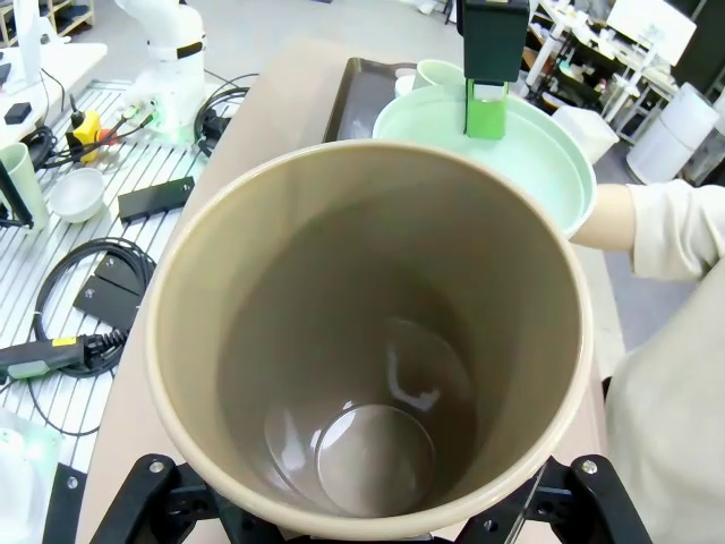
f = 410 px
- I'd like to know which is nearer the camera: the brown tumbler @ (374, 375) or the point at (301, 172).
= point at (301, 172)
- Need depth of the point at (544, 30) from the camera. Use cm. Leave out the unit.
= 255.2
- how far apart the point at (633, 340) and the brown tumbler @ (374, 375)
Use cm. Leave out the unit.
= 211.7
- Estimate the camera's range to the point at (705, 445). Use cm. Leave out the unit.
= 32.9
